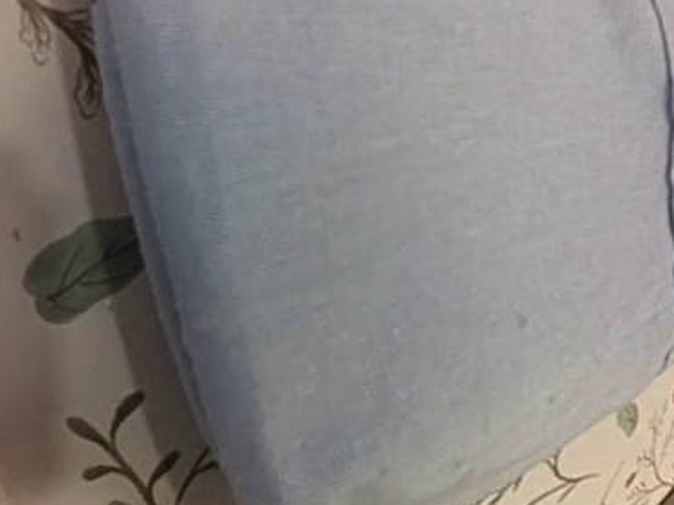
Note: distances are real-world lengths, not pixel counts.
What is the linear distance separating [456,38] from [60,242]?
0.084 meters

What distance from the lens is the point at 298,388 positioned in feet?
0.337

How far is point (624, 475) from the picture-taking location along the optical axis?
215mm

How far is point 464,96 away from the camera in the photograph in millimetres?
121

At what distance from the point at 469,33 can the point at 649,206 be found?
9.5 centimetres

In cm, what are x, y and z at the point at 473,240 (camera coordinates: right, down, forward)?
(2.9, -0.2, 12.7)

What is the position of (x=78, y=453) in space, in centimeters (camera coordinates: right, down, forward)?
(-4.2, 3.3, 9.0)

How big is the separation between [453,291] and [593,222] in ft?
0.188

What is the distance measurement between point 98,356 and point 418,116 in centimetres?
7.2

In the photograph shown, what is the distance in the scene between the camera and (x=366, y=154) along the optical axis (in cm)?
10.7

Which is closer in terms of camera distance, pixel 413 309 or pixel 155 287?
pixel 155 287

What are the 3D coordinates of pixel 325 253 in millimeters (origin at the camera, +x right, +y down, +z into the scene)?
(-2, 0, 104)

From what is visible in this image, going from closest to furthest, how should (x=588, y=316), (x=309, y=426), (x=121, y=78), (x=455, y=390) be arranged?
1. (x=121, y=78)
2. (x=309, y=426)
3. (x=455, y=390)
4. (x=588, y=316)

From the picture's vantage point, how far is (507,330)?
13.8 centimetres

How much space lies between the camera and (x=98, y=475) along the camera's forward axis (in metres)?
0.092

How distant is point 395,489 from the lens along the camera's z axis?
121 millimetres

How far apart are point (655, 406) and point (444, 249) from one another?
15.8 cm

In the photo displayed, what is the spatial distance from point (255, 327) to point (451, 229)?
0.047 m

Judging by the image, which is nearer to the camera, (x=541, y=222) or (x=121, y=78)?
(x=121, y=78)

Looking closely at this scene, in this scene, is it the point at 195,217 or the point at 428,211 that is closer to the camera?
the point at 195,217

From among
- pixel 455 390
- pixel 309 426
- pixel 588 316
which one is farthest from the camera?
pixel 588 316

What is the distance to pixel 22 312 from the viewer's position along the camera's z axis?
3.24 inches

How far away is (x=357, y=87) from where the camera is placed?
10.4cm
